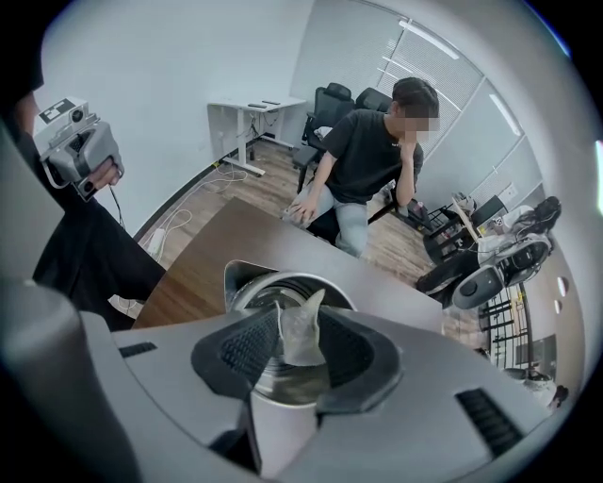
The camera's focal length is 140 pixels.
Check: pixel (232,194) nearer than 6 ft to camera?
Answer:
yes
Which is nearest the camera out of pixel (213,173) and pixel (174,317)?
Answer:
pixel (174,317)
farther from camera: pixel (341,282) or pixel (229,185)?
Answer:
pixel (229,185)
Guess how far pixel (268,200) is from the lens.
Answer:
4.8 ft
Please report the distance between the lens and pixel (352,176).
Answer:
2.3 ft
